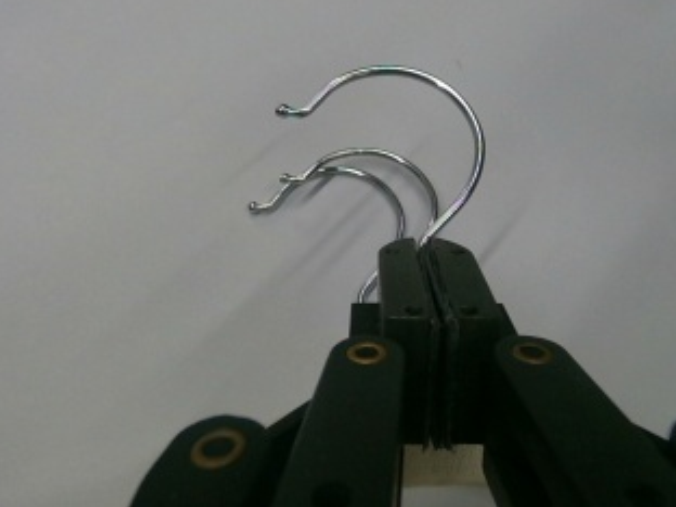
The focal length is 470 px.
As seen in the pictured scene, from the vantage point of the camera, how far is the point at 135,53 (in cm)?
20.2

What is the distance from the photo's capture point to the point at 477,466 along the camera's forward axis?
0.350 ft

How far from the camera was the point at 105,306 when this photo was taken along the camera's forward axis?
0.15 m

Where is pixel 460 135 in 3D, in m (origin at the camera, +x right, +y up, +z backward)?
(0.045, 0.044, -0.170)

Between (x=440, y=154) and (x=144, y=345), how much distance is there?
11.6 centimetres

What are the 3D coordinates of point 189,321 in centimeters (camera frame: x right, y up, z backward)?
(-4.5, -2.1, -14.7)

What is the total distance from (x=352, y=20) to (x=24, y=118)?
0.14 m

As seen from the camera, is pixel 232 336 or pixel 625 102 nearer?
pixel 232 336

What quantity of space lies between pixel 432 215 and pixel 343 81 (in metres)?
0.07

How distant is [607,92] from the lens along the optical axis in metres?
0.17

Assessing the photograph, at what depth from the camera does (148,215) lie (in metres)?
0.17

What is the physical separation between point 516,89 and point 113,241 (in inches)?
6.18

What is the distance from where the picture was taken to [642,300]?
13.7cm

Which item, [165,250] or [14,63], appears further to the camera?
[14,63]

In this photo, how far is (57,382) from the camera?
0.14 meters

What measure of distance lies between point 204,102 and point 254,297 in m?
0.09

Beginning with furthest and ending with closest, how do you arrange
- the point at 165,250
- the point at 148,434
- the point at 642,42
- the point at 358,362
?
the point at 642,42 > the point at 165,250 > the point at 148,434 > the point at 358,362

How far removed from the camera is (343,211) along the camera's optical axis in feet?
0.53

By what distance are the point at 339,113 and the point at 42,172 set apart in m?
0.11

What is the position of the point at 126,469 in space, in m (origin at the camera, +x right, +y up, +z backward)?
(-0.056, -0.058, -0.130)

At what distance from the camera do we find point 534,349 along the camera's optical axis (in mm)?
71

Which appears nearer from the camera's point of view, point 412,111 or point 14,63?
point 412,111

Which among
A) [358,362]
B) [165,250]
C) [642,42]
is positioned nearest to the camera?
[358,362]
